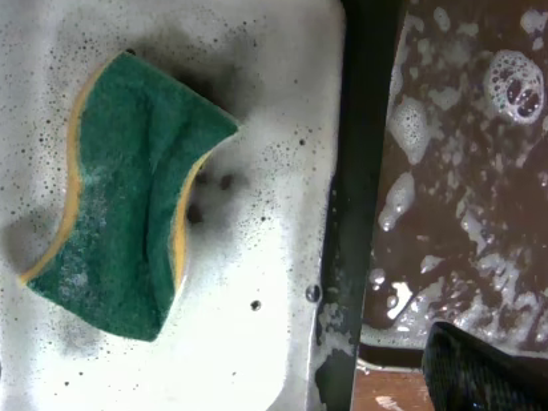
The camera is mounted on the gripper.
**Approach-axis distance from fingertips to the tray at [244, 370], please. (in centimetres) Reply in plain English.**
10.2 cm along the approach axis.

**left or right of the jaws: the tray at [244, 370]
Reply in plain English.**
The tray at [244, 370]? right.

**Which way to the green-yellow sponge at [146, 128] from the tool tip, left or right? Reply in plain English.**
Going by the photo, left.

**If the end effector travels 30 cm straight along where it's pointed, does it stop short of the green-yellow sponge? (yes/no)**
No

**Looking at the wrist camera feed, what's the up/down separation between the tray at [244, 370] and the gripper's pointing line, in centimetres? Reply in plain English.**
Jog 12.1 cm down.

